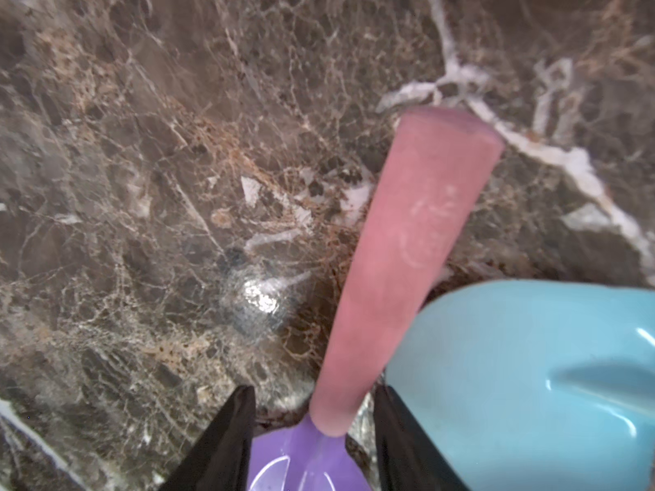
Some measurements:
Work out how far the point at (574, 154) is from the camera's viewpoint. Report lengths in millimeters. A rough figure will do. 91 millimeters
How much further from the lens than the purple shovel at (405, 238) is the point at (596, 217), in millimeters? A rough figure will do. 23 millimeters
Out of the point at (122, 188) and the point at (385, 406), which one is the farther away? the point at (122, 188)
Which is nearer to us in this shot, the point at (315, 453) or the point at (400, 195)? the point at (400, 195)
From the camera, how far is the point at (615, 357), in millimeters? A rough figure will do. 90 millimeters
